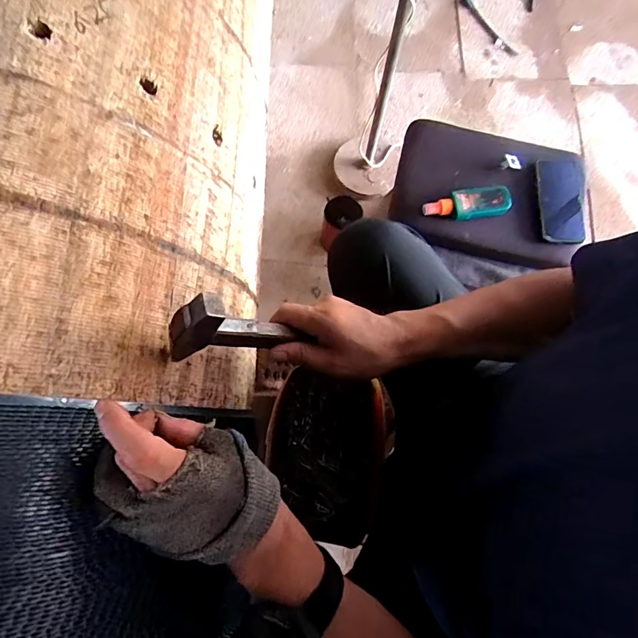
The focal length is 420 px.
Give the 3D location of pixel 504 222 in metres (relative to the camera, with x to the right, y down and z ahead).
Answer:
(0.330, -0.172, 0.748)

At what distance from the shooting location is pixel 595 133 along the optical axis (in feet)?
3.795

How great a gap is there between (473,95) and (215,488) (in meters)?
1.268

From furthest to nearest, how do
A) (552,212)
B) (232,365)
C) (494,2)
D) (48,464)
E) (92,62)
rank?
(494,2), (552,212), (232,365), (92,62), (48,464)

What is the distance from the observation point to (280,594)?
0.296 meters

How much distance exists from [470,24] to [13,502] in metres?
1.484

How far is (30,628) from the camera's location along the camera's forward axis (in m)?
0.266

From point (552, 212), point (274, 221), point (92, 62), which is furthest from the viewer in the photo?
point (274, 221)

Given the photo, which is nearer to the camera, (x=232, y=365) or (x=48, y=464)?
(x=48, y=464)

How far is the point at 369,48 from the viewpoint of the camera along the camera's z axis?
120.0cm

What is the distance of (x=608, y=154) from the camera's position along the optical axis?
113.8 centimetres

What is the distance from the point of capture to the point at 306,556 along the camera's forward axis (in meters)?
0.310

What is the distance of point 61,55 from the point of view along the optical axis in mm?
347

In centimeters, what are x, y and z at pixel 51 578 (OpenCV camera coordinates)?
(-17.7, 17.2, 27.8)

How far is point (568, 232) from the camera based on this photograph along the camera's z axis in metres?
0.749

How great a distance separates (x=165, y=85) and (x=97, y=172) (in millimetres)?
128

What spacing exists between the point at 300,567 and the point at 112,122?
39.4 centimetres

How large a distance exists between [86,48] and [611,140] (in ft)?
4.274

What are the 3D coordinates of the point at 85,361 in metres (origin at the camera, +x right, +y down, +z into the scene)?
(-0.177, 0.032, 0.317)

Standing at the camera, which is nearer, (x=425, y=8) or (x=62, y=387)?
(x=62, y=387)

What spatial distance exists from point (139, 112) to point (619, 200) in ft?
3.902

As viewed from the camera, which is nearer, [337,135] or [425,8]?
[337,135]

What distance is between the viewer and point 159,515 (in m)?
0.260
